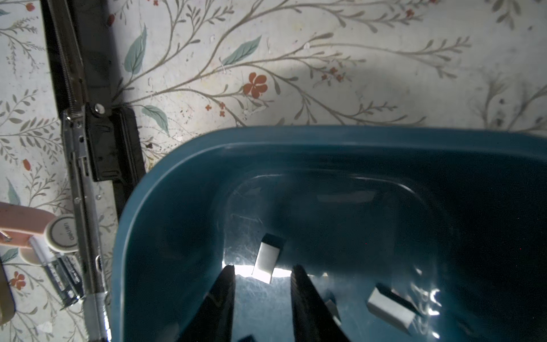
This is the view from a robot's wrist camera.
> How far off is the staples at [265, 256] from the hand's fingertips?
~0.029 m
